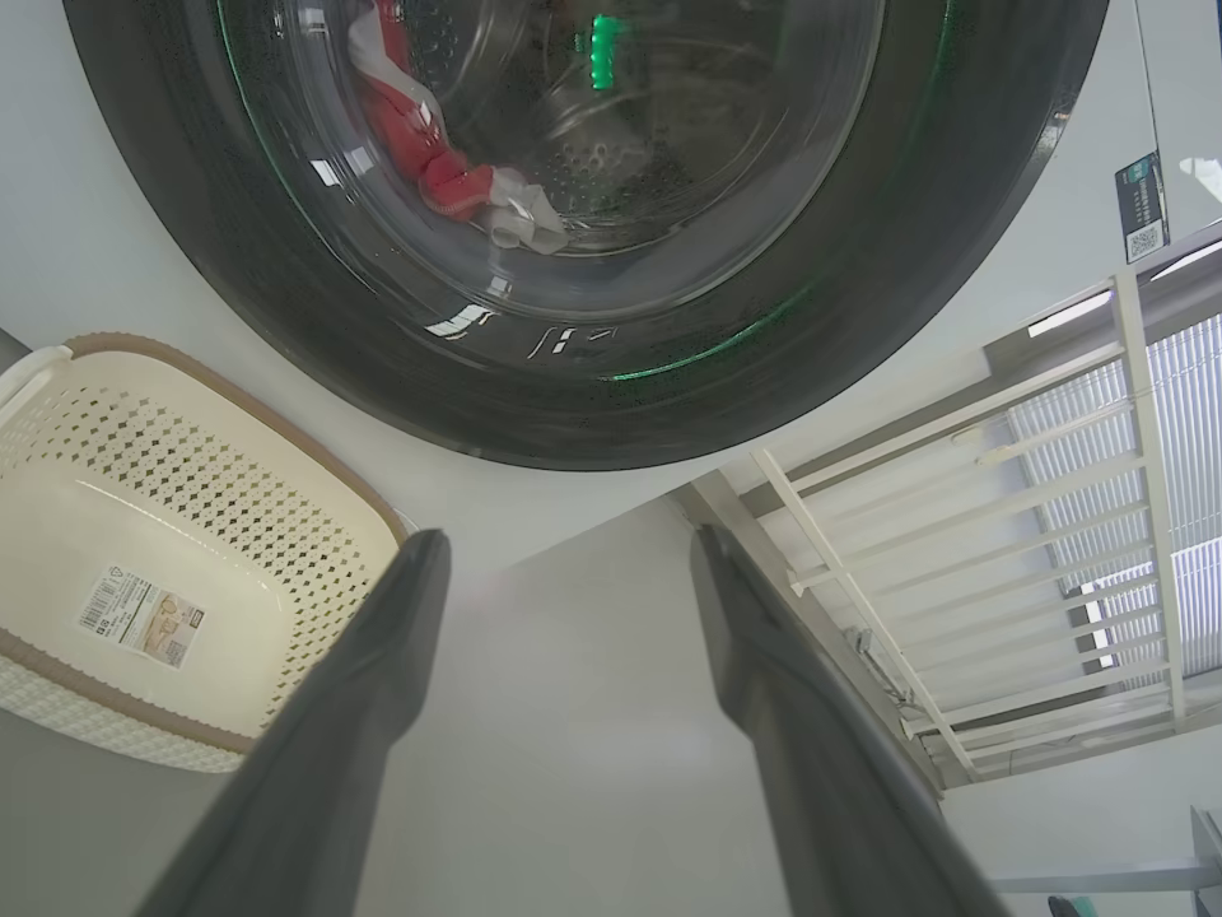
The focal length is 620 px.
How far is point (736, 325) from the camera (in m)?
0.385
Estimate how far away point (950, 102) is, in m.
0.298
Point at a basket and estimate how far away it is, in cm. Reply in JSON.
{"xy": [153, 545], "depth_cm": 50.3}
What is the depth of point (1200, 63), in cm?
30.6
